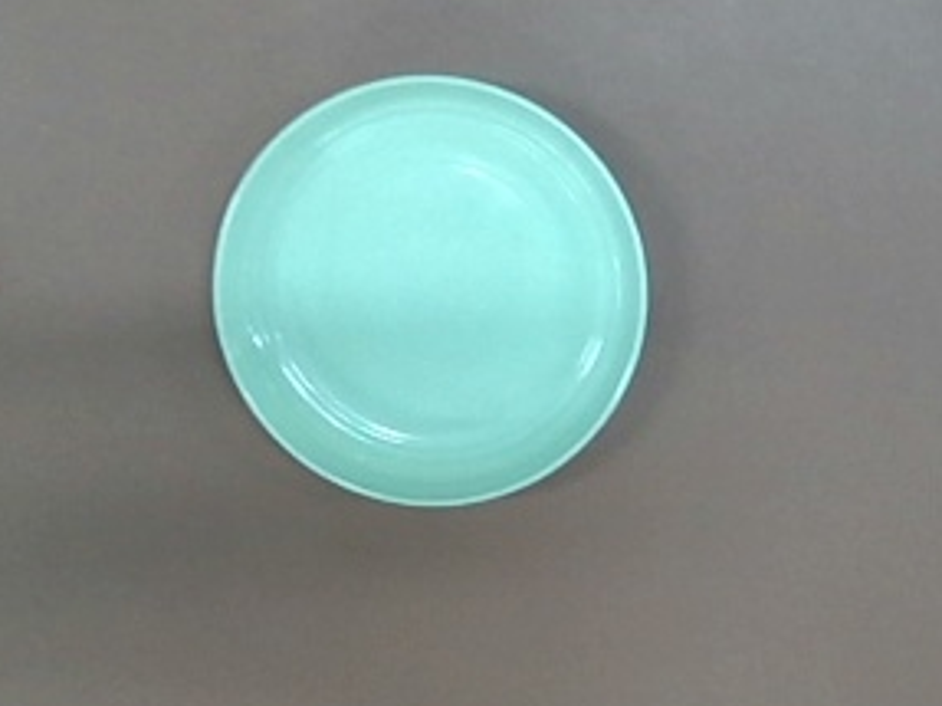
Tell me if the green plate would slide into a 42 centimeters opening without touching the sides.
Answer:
yes
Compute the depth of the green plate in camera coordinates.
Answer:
about 60.0 centimeters
